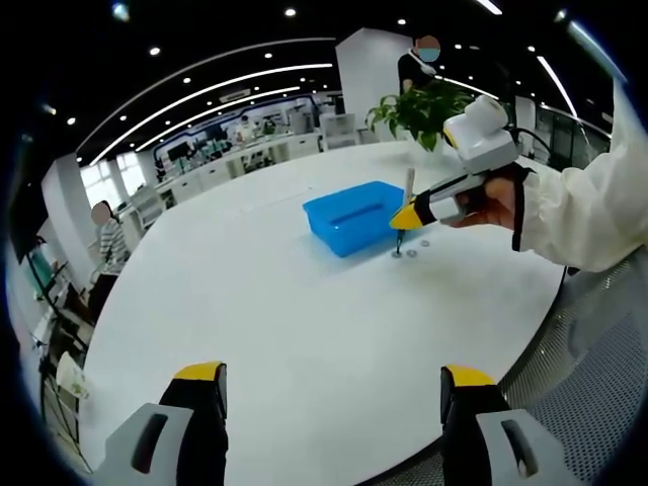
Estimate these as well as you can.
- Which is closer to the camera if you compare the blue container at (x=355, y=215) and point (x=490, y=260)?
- point (x=490, y=260)
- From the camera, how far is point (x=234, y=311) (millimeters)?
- 254 mm
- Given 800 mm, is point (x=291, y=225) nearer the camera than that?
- yes
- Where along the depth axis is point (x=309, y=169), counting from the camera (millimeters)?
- 765 mm
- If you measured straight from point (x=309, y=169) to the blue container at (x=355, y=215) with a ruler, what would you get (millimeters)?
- 478 mm
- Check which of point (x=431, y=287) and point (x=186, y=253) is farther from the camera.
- point (x=186, y=253)
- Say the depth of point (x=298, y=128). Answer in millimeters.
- 2729 mm
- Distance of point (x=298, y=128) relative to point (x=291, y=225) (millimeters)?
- 3082 mm
